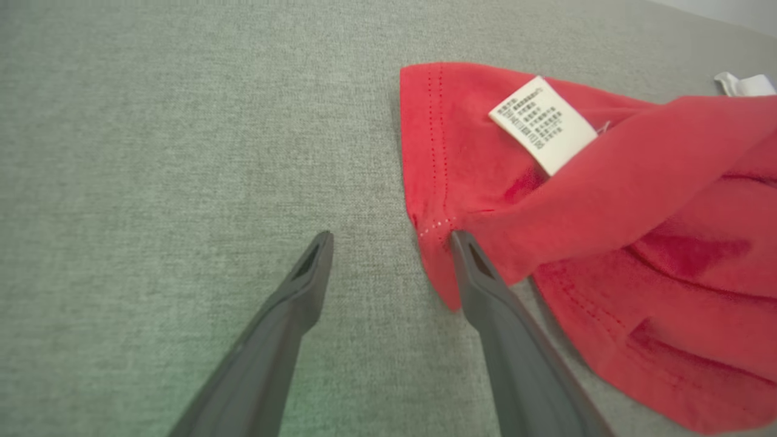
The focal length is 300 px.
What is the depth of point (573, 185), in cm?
9.8
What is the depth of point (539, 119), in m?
0.110
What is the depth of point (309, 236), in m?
0.109
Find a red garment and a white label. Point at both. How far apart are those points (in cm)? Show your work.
Red garment: at (637, 230), depth ≈ 9.7 cm
White label: at (542, 124), depth ≈ 11.0 cm
Offset in the image plane ≈ 4.8 cm
Depth offset = 11.0 - 9.7 = 1.3 cm
Total distance = sqrt(offset in the image plane^2 + depth offset^2) = sqrt(4.8^2 + 1.3^2) = 5.0 cm
